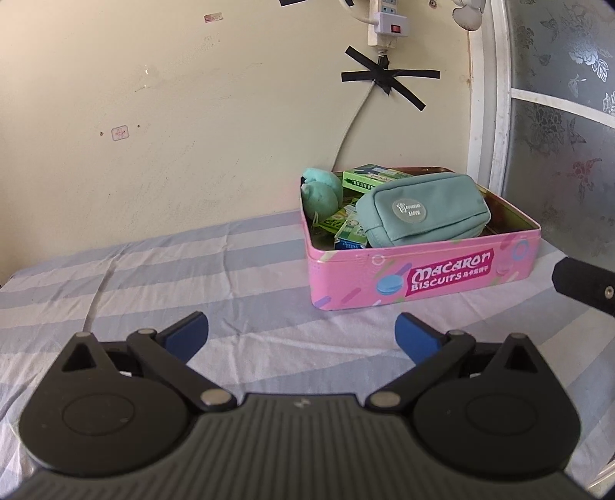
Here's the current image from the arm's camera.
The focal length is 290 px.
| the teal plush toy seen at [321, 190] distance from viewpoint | 46 cm |
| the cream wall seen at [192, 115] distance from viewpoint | 44 cm |
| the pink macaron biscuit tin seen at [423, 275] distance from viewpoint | 28 cm |
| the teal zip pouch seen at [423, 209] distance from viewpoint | 33 cm |
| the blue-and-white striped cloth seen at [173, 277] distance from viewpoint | 38 cm |
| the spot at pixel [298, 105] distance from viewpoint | 48 cm |
